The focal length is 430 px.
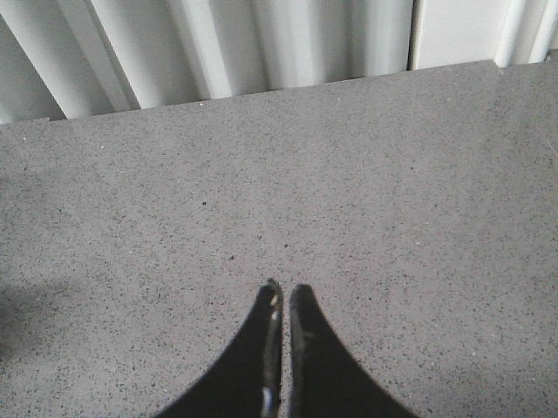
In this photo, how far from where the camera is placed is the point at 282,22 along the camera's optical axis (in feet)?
1.945

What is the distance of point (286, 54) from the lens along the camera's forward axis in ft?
2.069

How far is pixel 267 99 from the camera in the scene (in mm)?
645

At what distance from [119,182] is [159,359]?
26.2cm

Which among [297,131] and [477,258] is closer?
[477,258]

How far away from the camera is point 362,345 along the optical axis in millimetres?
381

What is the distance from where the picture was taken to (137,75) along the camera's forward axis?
63.9 cm

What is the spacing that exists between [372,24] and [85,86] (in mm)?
442

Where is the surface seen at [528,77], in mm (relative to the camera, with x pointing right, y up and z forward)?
(336, 168, 588)

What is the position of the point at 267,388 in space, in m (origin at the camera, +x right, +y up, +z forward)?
(-0.002, -0.031, 0.069)

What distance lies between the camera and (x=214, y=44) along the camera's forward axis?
0.607m

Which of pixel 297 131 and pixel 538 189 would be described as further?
pixel 297 131

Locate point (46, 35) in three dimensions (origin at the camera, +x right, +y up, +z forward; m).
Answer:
(-0.328, 0.229, 0.599)

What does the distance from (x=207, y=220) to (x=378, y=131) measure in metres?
0.249

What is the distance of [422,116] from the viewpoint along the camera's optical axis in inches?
22.36

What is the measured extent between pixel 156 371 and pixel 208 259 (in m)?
0.122

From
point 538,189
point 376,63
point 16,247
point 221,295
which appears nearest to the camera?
point 221,295

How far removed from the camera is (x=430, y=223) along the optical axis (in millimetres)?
456

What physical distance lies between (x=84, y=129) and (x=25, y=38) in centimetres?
14.1

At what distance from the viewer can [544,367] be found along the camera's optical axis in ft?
1.141

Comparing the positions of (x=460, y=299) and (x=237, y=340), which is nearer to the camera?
(x=237, y=340)

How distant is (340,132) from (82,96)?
1.348 feet

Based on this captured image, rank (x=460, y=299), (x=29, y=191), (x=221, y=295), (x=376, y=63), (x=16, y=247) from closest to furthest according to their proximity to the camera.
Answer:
(x=460, y=299), (x=221, y=295), (x=16, y=247), (x=29, y=191), (x=376, y=63)
